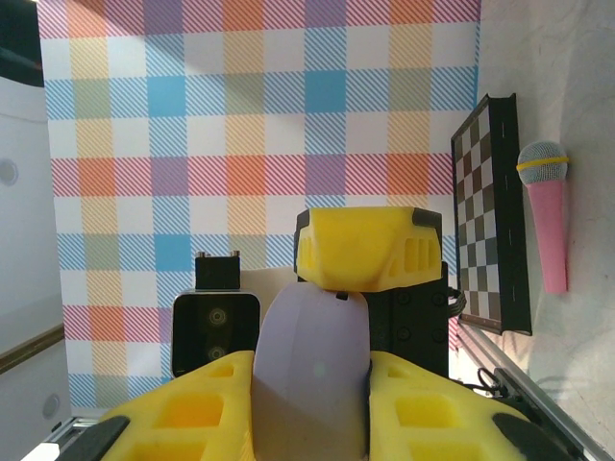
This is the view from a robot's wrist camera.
| camera depth of the spot at pixel (27, 407) | 185 cm |
| the pink microphone @ (545, 216) ↔ the spot at pixel (152, 36) distance | 83 cm |
| distance camera to the spot at pixel (152, 36) | 82 cm |
| measured depth of the case @ (312, 375) | 8 cm |
| front-most of the pink microphone @ (545, 216), the spot at pixel (46, 174) | the pink microphone @ (545, 216) |
| larger camera distance the spot at pixel (226, 37) or the spot at pixel (557, 185) | the spot at pixel (226, 37) |
| sensor-to-spot at pixel (234, 286) distance | 19 cm |
| depth reading for the spot at pixel (217, 99) | 82 cm |
